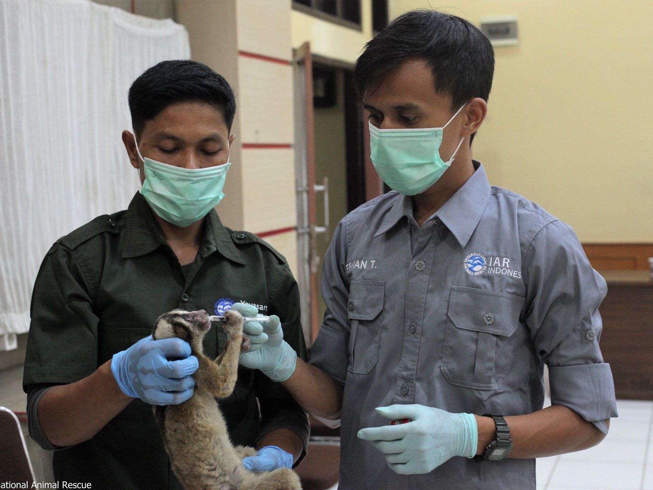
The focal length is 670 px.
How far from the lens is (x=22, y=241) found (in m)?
2.64

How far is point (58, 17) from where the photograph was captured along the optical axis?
2804mm

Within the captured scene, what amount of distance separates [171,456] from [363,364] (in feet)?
1.41

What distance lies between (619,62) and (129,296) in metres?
6.17

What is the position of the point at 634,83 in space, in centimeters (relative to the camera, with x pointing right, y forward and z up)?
(290, 634, 152)

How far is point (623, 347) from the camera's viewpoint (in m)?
5.33

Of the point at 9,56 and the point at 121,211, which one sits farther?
the point at 9,56

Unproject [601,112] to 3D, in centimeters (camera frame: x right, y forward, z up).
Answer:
(264, 647, 127)

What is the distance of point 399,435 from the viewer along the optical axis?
4.08 ft

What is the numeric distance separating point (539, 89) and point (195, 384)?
615 cm

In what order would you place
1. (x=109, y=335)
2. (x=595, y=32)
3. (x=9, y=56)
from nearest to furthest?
1. (x=109, y=335)
2. (x=9, y=56)
3. (x=595, y=32)

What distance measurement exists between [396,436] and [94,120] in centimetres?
229

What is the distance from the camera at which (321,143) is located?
7.11 metres

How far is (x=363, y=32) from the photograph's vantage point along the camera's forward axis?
660cm

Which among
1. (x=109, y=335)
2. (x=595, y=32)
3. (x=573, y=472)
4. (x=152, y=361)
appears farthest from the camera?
(x=595, y=32)

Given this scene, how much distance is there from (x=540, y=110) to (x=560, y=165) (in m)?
0.59

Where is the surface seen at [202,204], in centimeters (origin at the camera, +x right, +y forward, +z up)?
(-28, 152, 9)

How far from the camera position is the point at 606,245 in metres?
6.51

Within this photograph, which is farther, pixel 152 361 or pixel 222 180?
pixel 222 180

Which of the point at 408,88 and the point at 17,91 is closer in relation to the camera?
the point at 408,88

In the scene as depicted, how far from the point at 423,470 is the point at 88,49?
2479 mm

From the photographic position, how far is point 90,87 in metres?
2.99

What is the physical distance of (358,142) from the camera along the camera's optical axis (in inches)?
266
